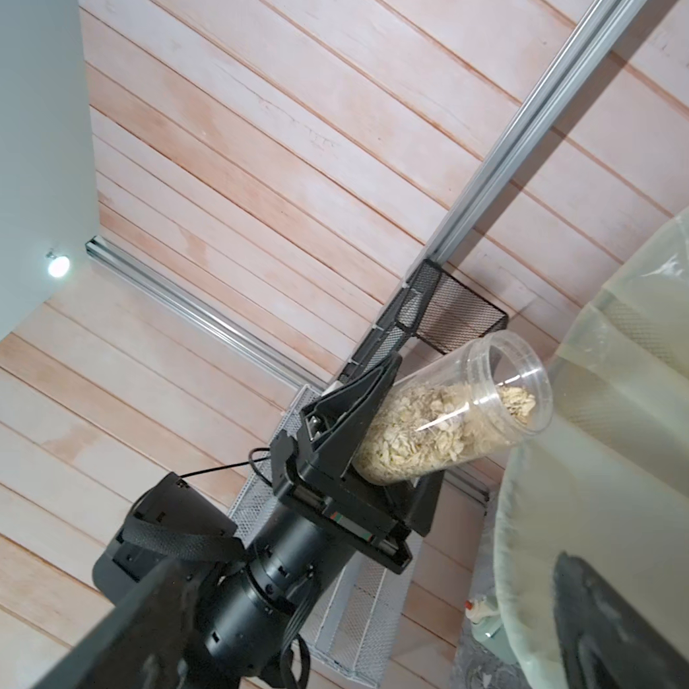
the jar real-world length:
0.11 m
